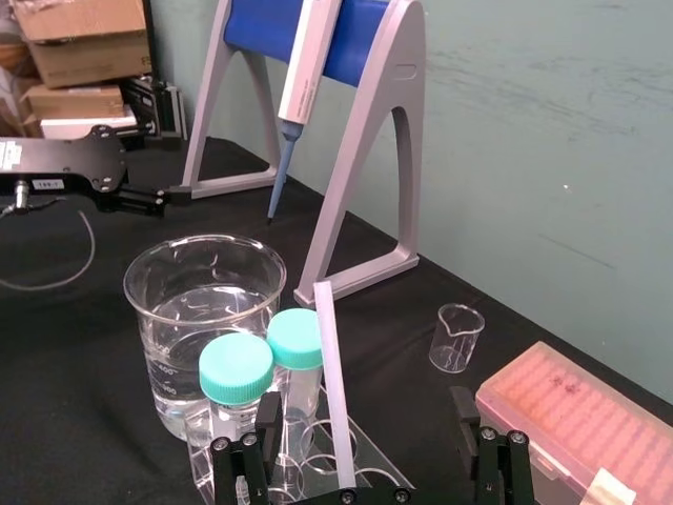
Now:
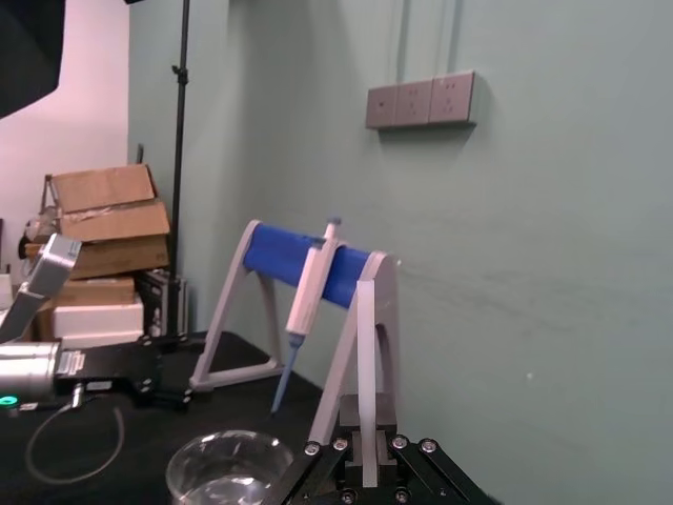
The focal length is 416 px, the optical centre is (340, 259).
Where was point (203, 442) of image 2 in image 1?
[173, 247]
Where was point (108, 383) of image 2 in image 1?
[59, 181]
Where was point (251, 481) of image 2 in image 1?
[237, 290]
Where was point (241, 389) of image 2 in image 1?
[237, 199]
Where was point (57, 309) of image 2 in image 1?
[42, 122]
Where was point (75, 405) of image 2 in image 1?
[19, 206]
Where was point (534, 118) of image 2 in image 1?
out of view
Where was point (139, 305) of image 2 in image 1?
[131, 118]
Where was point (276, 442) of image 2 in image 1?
[260, 245]
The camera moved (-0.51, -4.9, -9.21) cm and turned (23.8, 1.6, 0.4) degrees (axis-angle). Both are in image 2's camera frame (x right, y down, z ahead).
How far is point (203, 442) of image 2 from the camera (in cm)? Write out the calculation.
Match in image 1: (173, 247)
Lens distortion: small
With the camera's turn undone = (173, 247) rotated by (-23.8, -1.6, -0.4) degrees = (146, 431)
Disparity in x = 146 - 203 = -57 px
Pixels from centre = 146 - 340 = -194 px
Depth = (focal length * move right - pixels from centre * move ahead) / disparity = (416 * (-0.51) - (-194) * (-9.21)) / (-57) = (-212.16 - 1786.74) / (-57) = -1998.9 / (-57) = 35.1 cm
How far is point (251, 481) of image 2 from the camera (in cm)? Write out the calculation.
Match in image 1: (237, 290)
Lens distortion: small
With the camera's turn undone = (237, 290) rotated by (-23.8, -1.6, -0.4) degrees = (211, 483)
Disparity in x = 211 - 251 = -40 px
Pixels from centre = 211 - 340 = -129 px
Depth = (focal length * move right - pixels from centre * move ahead) / disparity = (416 * (-0.51) - (-129) * (-9.21)) / (-40) = (-212.16 - 1188.09) / (-40) = -1400.25 / (-40) = 35.0 cm
